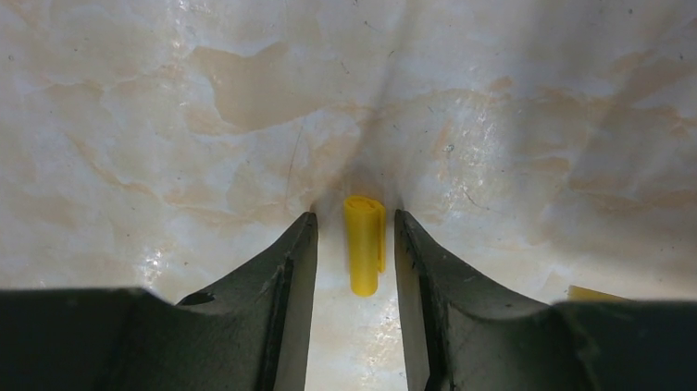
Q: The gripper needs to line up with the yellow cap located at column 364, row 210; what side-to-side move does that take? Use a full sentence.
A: Compared with the fingertips, the yellow cap located at column 364, row 210 sits off to the side by 3 millimeters right.
